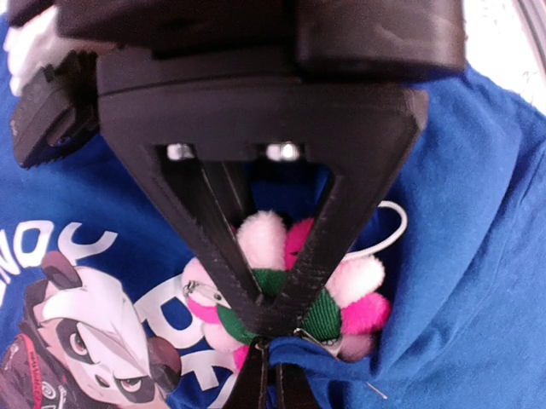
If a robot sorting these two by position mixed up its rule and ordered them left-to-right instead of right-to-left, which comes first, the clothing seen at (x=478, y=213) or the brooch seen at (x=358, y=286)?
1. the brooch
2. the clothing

1.

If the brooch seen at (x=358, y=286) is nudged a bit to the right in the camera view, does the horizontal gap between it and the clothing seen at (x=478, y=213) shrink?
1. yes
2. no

1.

